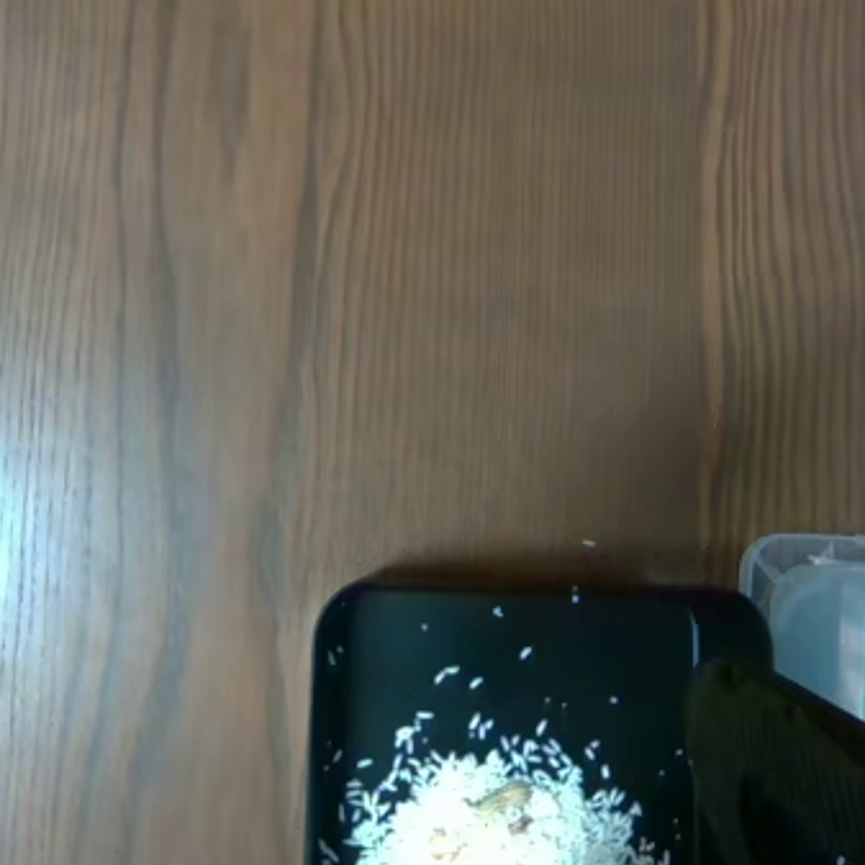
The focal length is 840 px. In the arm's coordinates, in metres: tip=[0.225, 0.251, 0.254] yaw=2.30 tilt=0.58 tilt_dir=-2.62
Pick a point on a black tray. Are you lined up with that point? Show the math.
Black tray: pixel (619, 642)
Spot straight below the gripper: (241, 556)
Gap right in the image: about 0.168 m
Gap up in the image: about -0.037 m
Image right, in the arm's axes = (cos(yaw), sin(yaw)) = (cos(2.30), sin(2.30)) = (-0.666, 0.746)
Image up, in the arm's axes = (-sin(yaw), cos(yaw)) = (-0.746, -0.666)
Move = gap right * image right + gap up * image up = 0.168 * (-0.666, 0.746) + (-0.037) * (-0.746, -0.666) = (-0.084, 0.150) m
Goal = tip + move = (0.225, 0.251) + (-0.084, 0.150) = (0.141, 0.401) m
Length of the move = sqrt((-0.084)^2 + 0.150^2) = 0.172 m
Lined up (within 0.02 m)? 0.172 >= 0.02, so no
